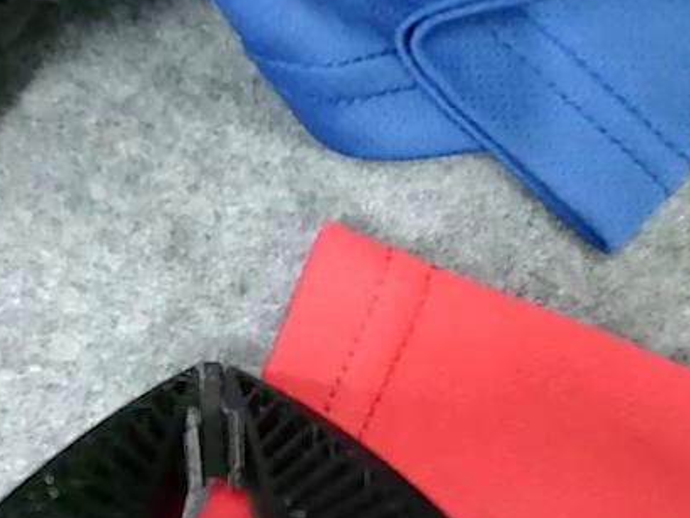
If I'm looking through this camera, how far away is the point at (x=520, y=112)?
12.3 cm
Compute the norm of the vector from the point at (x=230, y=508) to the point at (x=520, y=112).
7.7 cm
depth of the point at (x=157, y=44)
11.8 cm
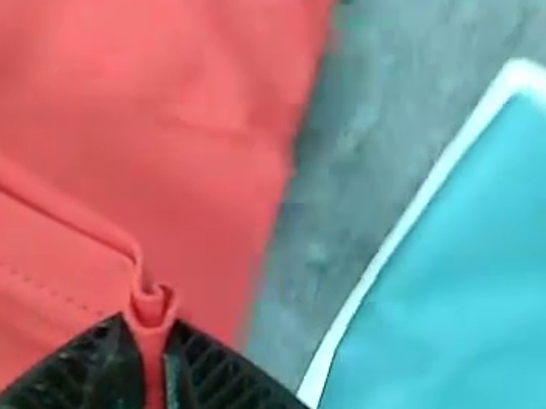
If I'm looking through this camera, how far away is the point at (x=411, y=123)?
23.4 cm
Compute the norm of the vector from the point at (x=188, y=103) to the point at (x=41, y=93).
4.3 cm
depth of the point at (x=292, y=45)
21.2 cm
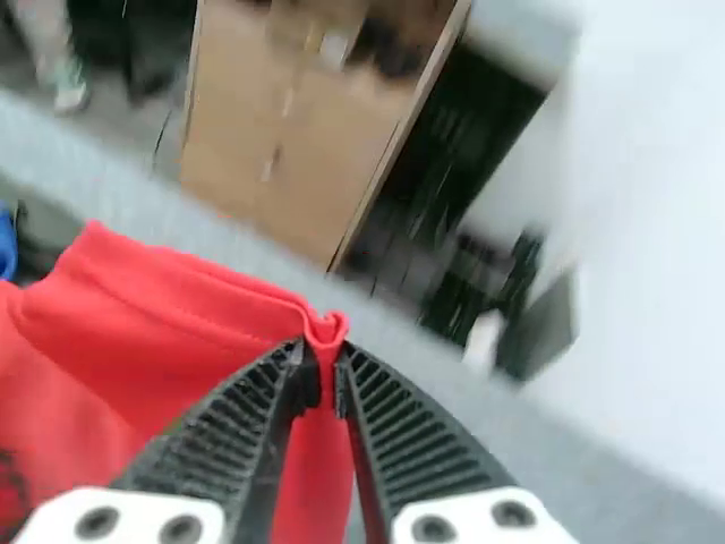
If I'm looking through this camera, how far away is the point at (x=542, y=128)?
130.5 cm
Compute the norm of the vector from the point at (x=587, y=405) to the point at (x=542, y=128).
72.3 cm
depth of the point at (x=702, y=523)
50.2 cm
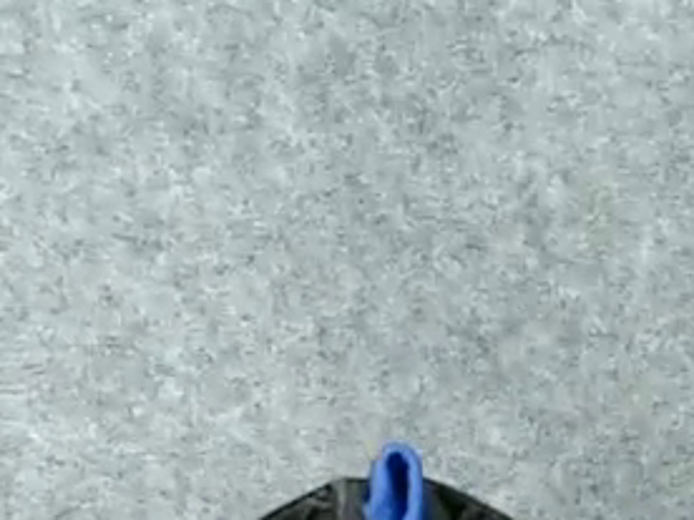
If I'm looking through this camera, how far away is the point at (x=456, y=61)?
26.5 cm
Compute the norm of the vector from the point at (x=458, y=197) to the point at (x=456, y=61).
3.1 cm
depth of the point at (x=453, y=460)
26.7 cm
